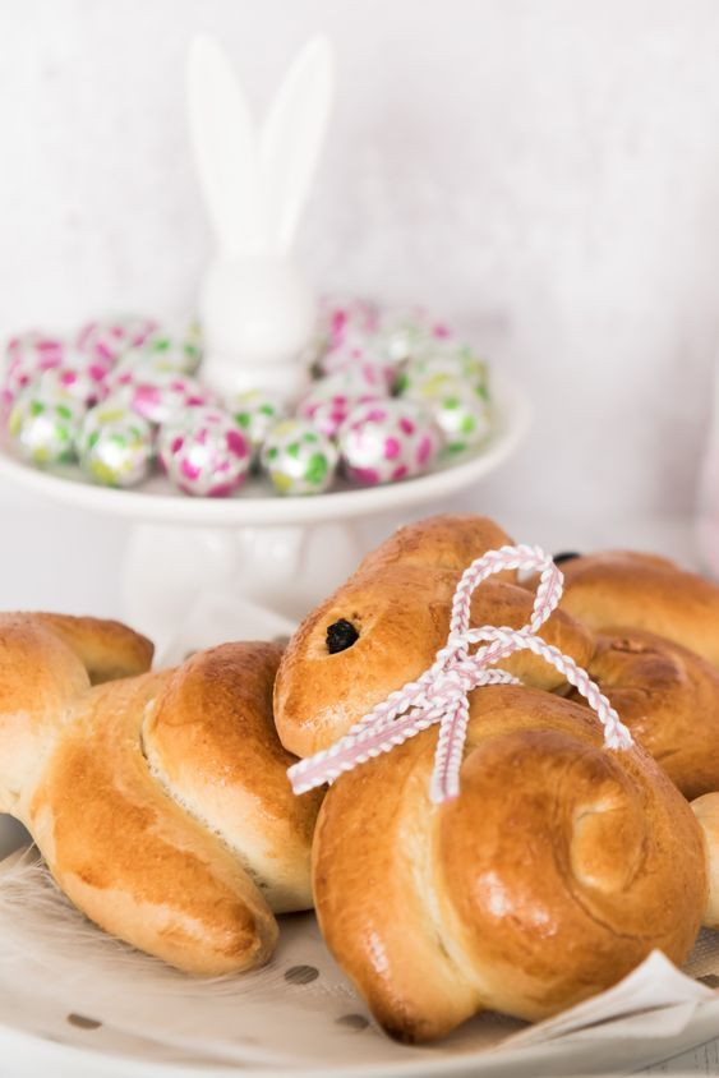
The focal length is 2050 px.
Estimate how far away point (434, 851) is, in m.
0.459
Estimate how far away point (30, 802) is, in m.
0.500
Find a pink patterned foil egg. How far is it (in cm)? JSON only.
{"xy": [388, 442], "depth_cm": 66.1}
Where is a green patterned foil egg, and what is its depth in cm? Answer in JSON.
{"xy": [446, 368], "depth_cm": 70.8}
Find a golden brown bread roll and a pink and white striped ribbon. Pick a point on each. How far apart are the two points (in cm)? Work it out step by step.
Golden brown bread roll: at (505, 870), depth ≈ 44.9 cm
Pink and white striped ribbon: at (461, 681), depth ≈ 47.3 cm
Offset in the image plane ≈ 4.1 cm
Depth offset = 47.3 − 44.9 = 2.4 cm
Total distance = √(offset in the image plane² + depth offset²) = √(4.1² + 2.4²) = 4.8 cm
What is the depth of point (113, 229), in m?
0.814
